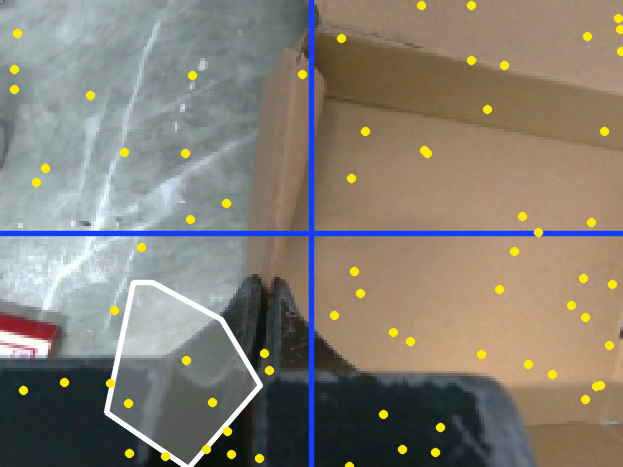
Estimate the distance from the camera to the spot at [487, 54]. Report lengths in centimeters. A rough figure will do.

15 centimeters.

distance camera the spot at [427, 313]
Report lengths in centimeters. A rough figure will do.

24 centimeters.

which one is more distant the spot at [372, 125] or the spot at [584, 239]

The spot at [584, 239].

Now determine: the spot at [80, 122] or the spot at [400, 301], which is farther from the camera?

The spot at [400, 301].

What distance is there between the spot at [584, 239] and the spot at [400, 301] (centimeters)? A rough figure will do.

13 centimeters.

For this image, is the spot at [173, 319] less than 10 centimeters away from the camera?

No.

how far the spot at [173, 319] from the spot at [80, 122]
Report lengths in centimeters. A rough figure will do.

11 centimeters.

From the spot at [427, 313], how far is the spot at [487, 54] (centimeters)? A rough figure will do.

14 centimeters.

